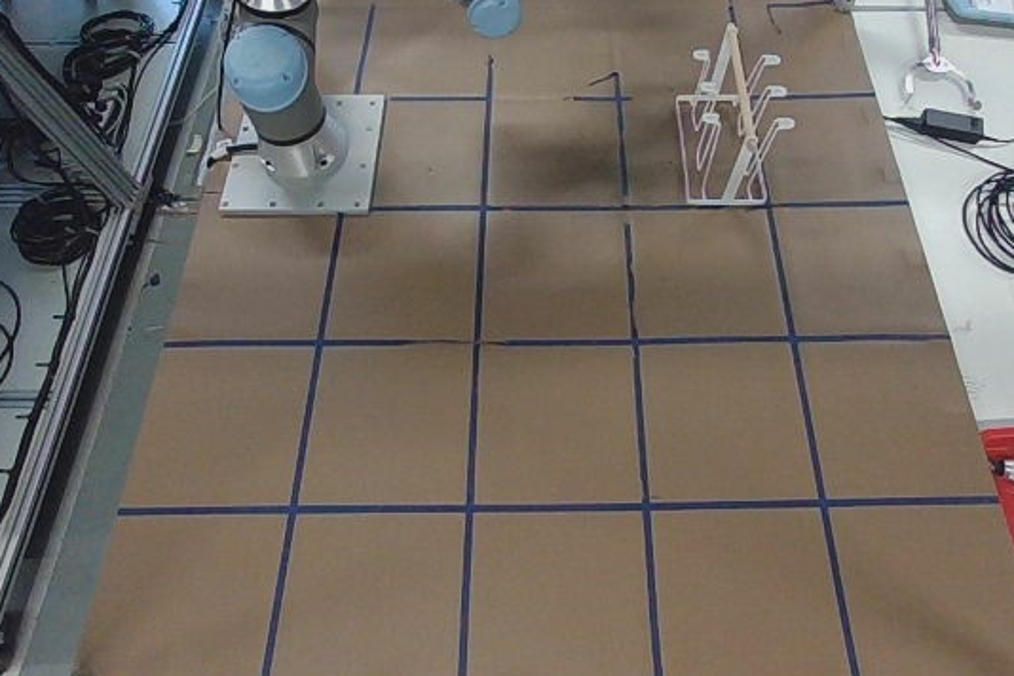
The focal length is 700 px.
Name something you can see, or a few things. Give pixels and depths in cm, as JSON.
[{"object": "green handled reach grabber", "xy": [935, 61], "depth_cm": 141.5}, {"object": "black power adapter", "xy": [944, 124], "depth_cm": 133.1}]
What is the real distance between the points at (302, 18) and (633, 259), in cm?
64.7
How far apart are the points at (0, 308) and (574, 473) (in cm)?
168.8
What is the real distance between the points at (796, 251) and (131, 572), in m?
1.052
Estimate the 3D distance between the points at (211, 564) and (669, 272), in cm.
76.1
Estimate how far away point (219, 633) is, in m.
0.874
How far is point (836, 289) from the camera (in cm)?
109.6
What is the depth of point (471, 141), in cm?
125.1
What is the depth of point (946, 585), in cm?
89.0
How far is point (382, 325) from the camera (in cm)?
107.8
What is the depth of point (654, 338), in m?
1.062
